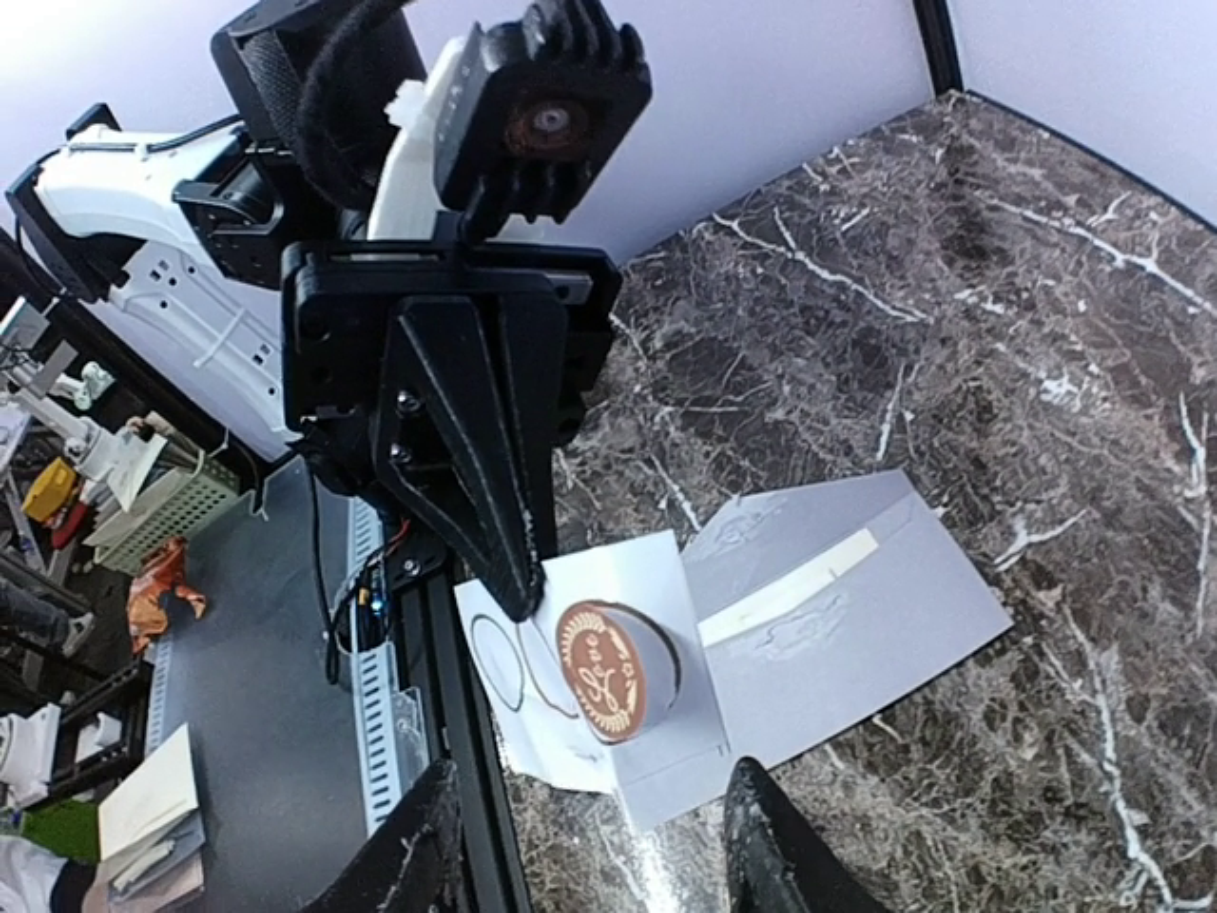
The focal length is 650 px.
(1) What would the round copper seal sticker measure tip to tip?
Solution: 0.029 metres
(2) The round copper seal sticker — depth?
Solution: 0.130 metres
